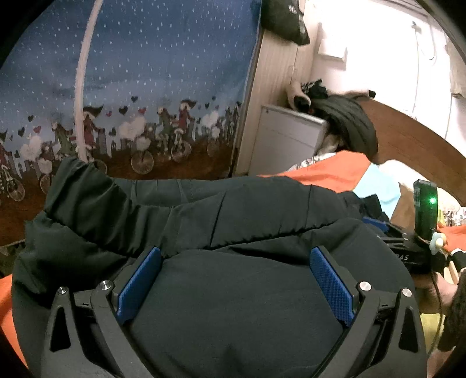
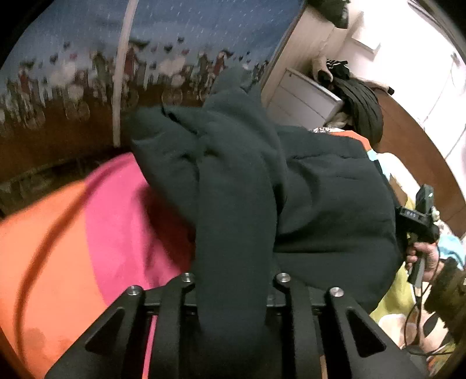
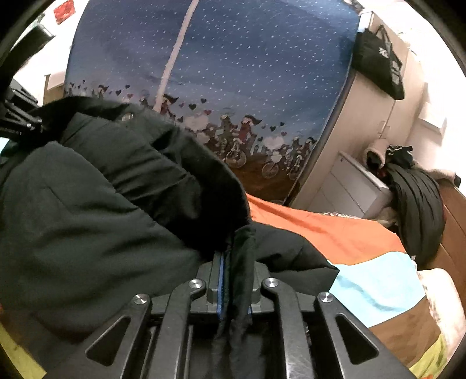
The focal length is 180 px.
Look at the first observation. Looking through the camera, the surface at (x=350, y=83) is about 99 centimeters away.
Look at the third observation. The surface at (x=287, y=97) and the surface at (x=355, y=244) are 65 centimeters apart.
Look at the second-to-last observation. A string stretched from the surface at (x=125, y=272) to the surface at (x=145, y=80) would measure 59 centimeters.
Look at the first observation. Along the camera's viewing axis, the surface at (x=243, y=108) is 92 centimeters out.
